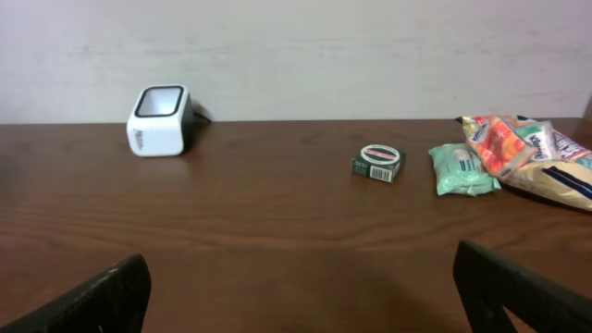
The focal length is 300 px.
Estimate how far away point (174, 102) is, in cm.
50.9
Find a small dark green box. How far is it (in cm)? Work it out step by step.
Location: (378, 162)
Opposite edges: (356, 156), (400, 167)
Size in the image = √((400 - 356)² + (167 - 156)²) = 45 px
Actual size ≈ 6.4 cm
Distance = focal length · actual size / size in the image = 300 · 6.4 / 45 = 42.7 cm
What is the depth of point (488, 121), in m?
0.393
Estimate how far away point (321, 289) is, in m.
0.282
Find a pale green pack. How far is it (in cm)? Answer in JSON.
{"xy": [464, 170], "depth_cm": 38.7}
